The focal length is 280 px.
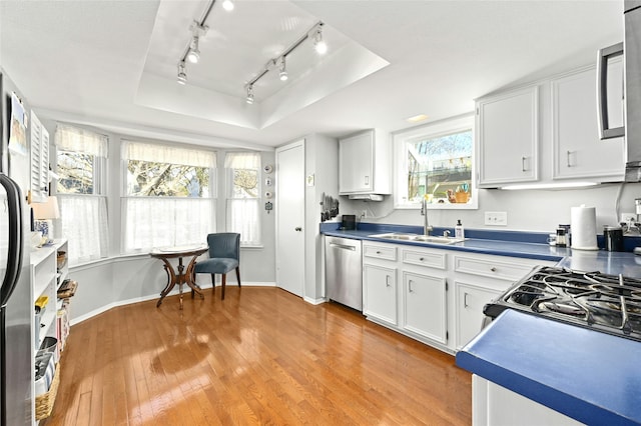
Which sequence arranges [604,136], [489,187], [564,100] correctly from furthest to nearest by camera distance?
[489,187] → [564,100] → [604,136]

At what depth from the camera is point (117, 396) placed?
187 centimetres

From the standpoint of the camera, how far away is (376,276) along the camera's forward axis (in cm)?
299

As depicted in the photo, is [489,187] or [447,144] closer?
[489,187]

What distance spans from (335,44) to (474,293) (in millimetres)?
2313

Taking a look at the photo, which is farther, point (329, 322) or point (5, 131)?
point (329, 322)

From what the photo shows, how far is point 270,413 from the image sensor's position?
5.60 ft

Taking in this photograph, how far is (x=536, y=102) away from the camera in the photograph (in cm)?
214

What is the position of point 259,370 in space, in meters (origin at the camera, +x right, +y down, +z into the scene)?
(-0.46, 1.21, 2.15)

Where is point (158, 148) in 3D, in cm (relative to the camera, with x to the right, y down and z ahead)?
(-222, -89, 385)

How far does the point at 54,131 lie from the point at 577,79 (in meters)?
4.70

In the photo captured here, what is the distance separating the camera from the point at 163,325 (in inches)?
118

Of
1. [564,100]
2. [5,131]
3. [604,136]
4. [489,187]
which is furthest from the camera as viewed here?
[489,187]

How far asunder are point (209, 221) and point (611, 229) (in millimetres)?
4420

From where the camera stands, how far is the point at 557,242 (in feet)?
7.28

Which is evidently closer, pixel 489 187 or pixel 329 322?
pixel 489 187

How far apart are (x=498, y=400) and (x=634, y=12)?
2.90 ft

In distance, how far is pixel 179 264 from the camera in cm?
361

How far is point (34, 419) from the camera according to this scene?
1.46 meters

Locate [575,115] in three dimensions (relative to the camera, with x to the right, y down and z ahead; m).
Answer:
(1.80, -0.69, 1.98)

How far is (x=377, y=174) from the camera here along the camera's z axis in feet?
11.4

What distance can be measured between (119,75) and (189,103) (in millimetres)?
917

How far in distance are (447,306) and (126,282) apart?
149 inches
